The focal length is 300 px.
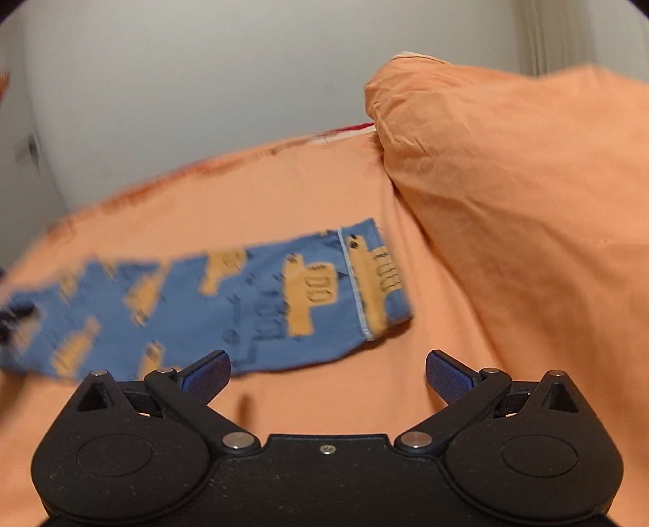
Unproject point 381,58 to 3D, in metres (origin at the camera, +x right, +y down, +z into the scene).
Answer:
(0.297, -1.220, 1.320)

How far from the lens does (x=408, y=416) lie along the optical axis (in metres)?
0.15

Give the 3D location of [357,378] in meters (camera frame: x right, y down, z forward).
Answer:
(0.018, 0.059, 0.175)

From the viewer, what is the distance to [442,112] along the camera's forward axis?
236 millimetres

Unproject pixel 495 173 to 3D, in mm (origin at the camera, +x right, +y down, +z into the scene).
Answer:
(111, -71, 170)

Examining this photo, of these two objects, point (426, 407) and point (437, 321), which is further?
point (437, 321)

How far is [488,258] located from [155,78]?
67.61 inches

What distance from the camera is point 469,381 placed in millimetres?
93

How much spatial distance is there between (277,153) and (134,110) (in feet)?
4.03

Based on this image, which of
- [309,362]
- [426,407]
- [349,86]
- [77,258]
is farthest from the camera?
[349,86]

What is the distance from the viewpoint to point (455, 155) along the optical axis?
20.8cm

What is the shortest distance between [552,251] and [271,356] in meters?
0.18

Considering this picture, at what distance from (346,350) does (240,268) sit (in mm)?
149

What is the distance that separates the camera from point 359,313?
0.687 ft

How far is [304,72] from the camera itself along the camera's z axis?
1.30 m

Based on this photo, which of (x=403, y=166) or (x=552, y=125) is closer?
(x=552, y=125)

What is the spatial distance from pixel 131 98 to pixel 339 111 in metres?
1.15

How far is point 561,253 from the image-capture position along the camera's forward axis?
121 mm

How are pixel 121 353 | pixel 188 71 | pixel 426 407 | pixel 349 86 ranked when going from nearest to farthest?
pixel 426 407, pixel 121 353, pixel 188 71, pixel 349 86

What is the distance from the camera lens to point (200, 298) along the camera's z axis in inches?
10.38

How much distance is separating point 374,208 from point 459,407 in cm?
29.3

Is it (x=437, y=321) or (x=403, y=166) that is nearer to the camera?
(x=437, y=321)

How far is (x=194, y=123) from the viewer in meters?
1.33
